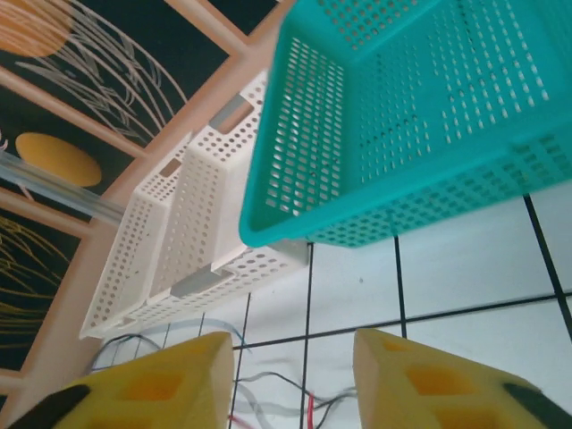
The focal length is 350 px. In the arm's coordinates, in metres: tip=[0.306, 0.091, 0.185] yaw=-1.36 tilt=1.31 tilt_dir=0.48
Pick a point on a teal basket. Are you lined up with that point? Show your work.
Teal basket: pixel (414, 113)
Going straight down, the gripper lands: below the picture
Offset right in the picture ≈ 0.016 m
Offset up in the picture ≈ 0.273 m
Picture right, in the arm's axes = (cos(yaw), sin(yaw)) = (cos(-1.36), sin(-1.36)) = (0.209, -0.978)
Picture up, in the arm's axes = (-sin(yaw), cos(yaw)) = (0.978, 0.209)
Move = offset right × picture right + offset up × picture up = 0.016 × (0.209, -0.978) + 0.273 × (0.978, 0.209) = (0.270, 0.041) m
New position = tip + move = (0.306, 0.091) + (0.270, 0.041) = (0.576, 0.132) m
Distance to move = √(0.270² + 0.041²) = 0.273 m
Lined up (within 0.02 m)? 0.273 ≥ 0.02, so no
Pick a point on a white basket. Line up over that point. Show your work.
White basket: pixel (180, 259)
Going straight down, the gripper lands: below the picture
Offset right in the picture ≈ -0.327 m
Offset up in the picture ≈ 0.251 m
Picture right, in the arm's axes = (cos(yaw), sin(yaw)) = (cos(-1.36), sin(-1.36)) = (0.209, -0.978)
Picture up, in the arm's axes = (-sin(yaw), cos(yaw)) = (0.978, 0.209)
Move = offset right × picture right + offset up × picture up = -0.327 × (0.209, -0.978) + 0.251 × (0.978, 0.209) = (0.177, 0.372) m
New position = tip + move = (0.306, 0.091) + (0.177, 0.372) = (0.483, 0.463) m
Distance to move = √(0.177² + 0.372²) = 0.412 m
Lined up before the move (within 0.02 m)? 0.412 ≥ 0.02, so no
